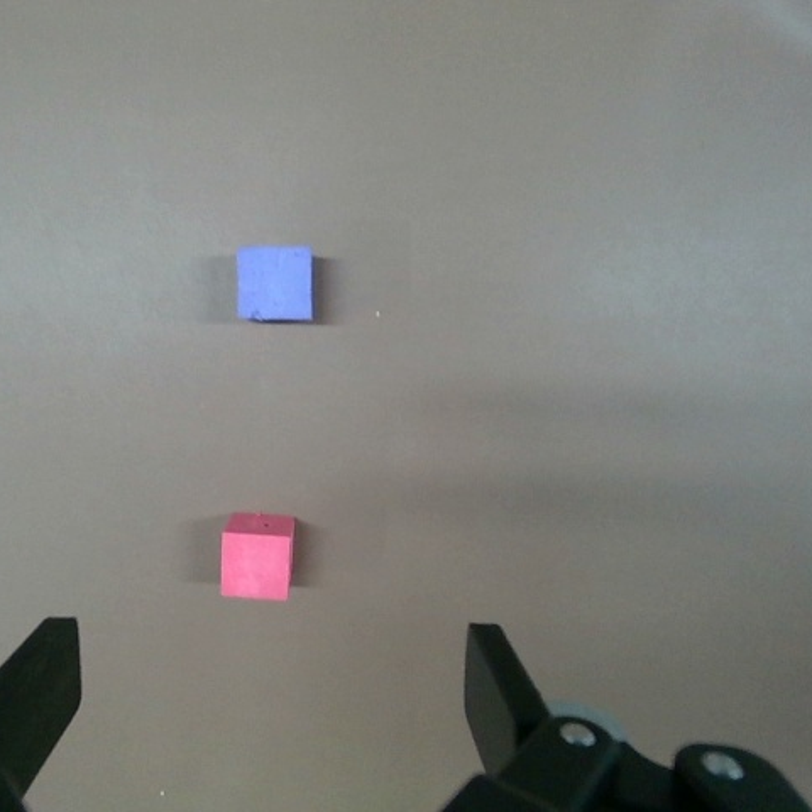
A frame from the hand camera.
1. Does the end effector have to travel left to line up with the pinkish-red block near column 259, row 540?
yes
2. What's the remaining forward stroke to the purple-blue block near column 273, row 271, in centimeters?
approximately 38.8 centimeters
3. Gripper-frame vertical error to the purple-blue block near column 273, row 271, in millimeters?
up by 145 millimeters
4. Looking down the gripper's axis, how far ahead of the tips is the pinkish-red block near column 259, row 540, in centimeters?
approximately 39.8 centimeters
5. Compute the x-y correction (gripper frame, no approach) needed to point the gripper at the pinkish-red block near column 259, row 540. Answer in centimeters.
left by 3.8 centimeters, then down by 8.3 centimeters
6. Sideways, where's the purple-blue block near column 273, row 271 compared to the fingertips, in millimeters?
left by 25 millimeters
